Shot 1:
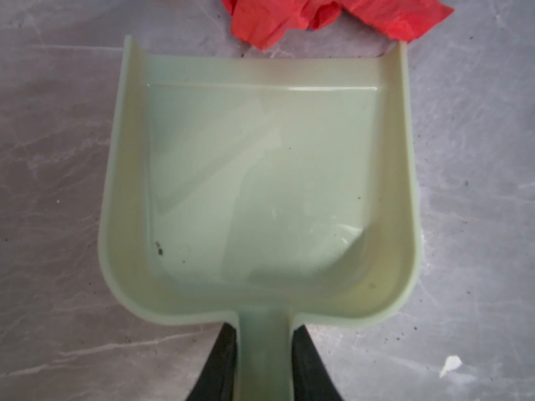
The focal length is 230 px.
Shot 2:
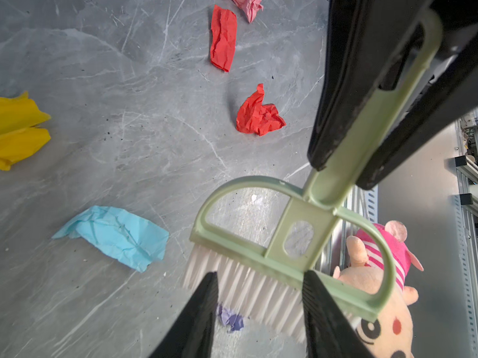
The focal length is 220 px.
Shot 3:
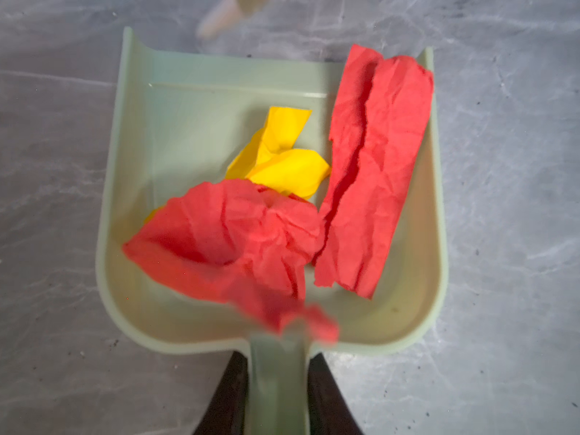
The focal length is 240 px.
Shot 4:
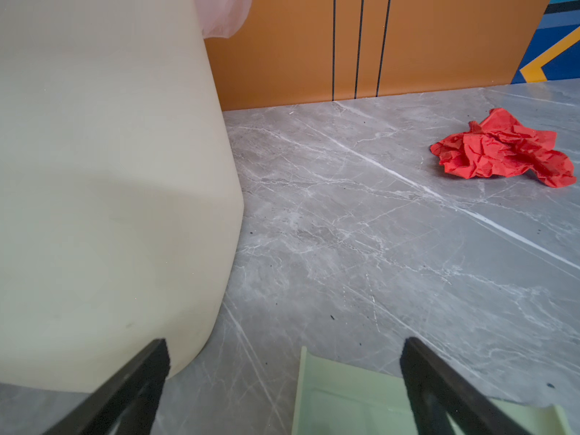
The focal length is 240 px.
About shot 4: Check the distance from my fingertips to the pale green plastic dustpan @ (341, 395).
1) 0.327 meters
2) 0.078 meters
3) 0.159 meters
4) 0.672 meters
2
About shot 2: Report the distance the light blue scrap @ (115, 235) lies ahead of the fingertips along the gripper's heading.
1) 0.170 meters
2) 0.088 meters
2
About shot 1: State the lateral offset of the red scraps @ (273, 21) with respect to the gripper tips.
right: 0.006 meters
